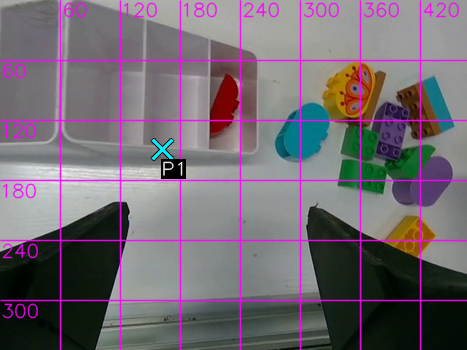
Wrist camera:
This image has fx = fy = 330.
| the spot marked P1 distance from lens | 26 centimeters |
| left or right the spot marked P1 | left |
